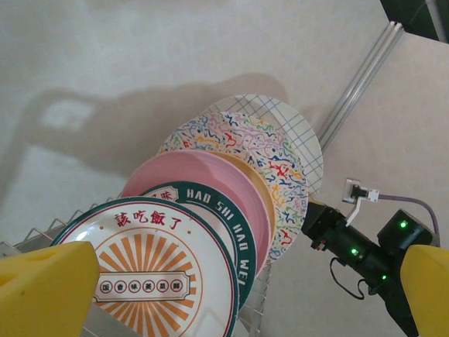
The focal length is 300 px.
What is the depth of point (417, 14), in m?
3.140
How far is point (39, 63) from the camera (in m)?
0.398
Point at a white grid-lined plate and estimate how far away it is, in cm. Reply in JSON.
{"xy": [290, 124], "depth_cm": 50.5}
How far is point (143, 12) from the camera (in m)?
0.433
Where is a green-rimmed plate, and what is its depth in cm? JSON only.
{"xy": [232, 221], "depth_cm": 36.0}
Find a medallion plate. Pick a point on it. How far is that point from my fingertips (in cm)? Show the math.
Where the fingertips would meet: at (249, 259), depth ~ 9.5 cm
Medallion plate: at (147, 275), depth ~ 28.1 cm
Ahead = object depth - fingertip depth = 28.1 - 9.5 = 18.6 cm
Right of the fingertips ~ -9.3 cm
Down from the fingertips ~ 7.3 cm
Straight-line distance = sqrt(ahead**2 + right**2 + down**2) = sqrt(18.6**2 + (-9.3)**2 + 7.3**2) = 22.0 cm
